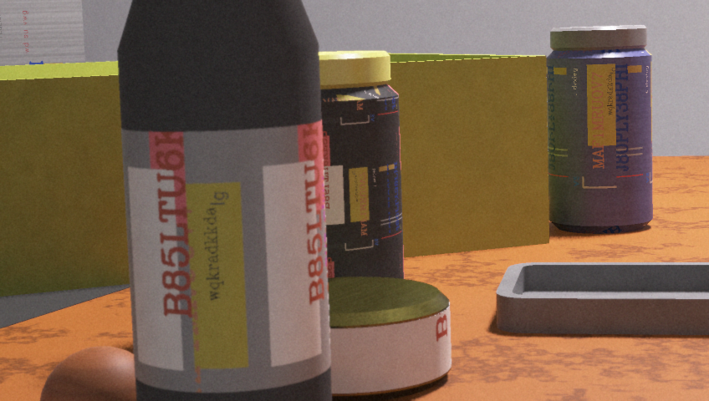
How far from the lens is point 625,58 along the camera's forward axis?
2.975ft

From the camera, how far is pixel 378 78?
0.62 m

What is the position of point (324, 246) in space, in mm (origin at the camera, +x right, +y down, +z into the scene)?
(-9, 14, 419)

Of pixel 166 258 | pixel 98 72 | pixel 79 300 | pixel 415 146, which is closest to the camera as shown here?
pixel 166 258

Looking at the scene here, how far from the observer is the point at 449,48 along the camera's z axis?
328.1cm

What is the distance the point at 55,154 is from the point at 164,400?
39.5 cm

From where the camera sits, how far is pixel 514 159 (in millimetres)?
878

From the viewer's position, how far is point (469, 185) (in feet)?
2.85

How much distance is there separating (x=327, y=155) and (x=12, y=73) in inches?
24.06

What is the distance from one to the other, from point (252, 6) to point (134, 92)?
4.2cm

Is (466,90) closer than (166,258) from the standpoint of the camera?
No

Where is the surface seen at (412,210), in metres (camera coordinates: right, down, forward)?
(0.036, 0.006, 0.857)

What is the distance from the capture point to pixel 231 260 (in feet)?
1.29

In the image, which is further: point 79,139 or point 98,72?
point 98,72

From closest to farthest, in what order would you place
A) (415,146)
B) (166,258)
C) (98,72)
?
1. (166,258)
2. (415,146)
3. (98,72)

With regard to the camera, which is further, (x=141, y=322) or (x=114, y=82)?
(x=114, y=82)

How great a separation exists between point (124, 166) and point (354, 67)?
0.21 metres

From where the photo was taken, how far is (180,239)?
395 mm

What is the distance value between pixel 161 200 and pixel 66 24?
0.88 meters

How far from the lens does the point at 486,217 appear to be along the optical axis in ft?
2.87

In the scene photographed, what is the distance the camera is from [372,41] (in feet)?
11.16

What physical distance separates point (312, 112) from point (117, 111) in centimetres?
39.8

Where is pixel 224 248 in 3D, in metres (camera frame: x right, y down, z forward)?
(-0.037, 0.014, 0.393)
